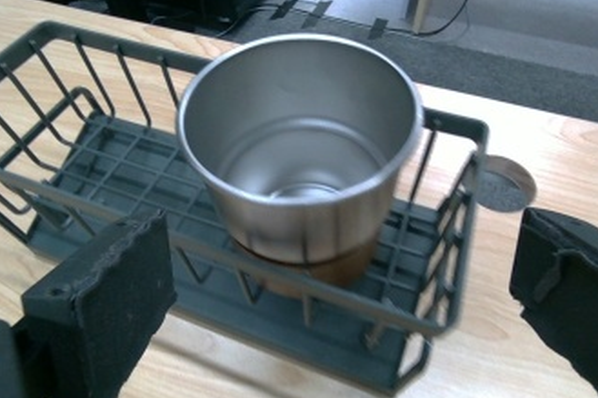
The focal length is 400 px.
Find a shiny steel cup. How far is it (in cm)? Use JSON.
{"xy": [299, 109], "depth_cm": 17.0}
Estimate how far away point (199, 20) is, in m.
1.473
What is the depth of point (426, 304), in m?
0.223
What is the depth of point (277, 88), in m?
0.163
